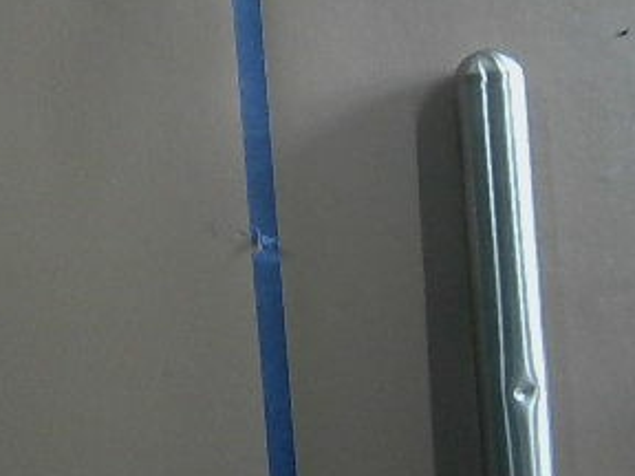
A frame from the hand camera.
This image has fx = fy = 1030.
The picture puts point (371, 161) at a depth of 38 centimetres.
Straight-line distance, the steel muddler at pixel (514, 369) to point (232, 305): 10 centimetres.
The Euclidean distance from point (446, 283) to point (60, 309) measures 14 centimetres.
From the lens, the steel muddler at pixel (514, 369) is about 37 centimetres away.
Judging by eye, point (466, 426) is 39 centimetres from the camera.
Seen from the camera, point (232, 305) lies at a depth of 37 centimetres.
